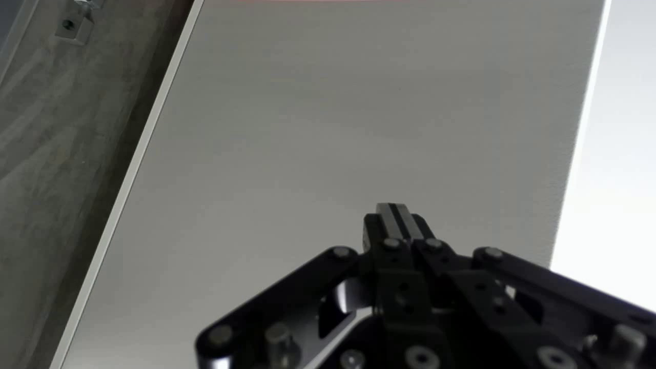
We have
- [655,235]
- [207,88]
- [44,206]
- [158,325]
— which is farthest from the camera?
[44,206]

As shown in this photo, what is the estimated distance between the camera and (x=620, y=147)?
1.461ft

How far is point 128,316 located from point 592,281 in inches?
24.77

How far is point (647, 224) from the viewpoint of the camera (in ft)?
1.39

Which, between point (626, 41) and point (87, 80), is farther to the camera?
point (87, 80)

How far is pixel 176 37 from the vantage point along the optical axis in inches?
40.92

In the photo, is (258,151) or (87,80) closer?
(258,151)

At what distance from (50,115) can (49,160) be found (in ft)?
0.48

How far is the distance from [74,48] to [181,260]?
1013mm

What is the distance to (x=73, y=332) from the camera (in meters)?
0.57

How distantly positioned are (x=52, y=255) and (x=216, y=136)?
784mm

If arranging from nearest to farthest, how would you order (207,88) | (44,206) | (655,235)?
(655,235) < (207,88) < (44,206)

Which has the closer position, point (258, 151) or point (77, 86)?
point (258, 151)

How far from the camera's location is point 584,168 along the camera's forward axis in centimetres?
45.2

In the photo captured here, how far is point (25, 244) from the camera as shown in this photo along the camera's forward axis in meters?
1.01

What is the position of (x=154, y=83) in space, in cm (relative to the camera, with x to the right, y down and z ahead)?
(-49.1, -29.4, 102.5)

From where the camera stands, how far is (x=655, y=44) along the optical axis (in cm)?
45.7

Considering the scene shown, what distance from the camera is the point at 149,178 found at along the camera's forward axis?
579 mm

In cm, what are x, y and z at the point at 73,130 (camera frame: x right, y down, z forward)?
(-74.8, -15.9, 105.3)

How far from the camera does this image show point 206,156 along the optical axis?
53.7 cm

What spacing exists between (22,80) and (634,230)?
5.212ft

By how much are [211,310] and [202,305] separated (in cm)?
1.8

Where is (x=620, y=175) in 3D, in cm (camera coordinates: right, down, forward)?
(37.2, -1.1, 43.9)
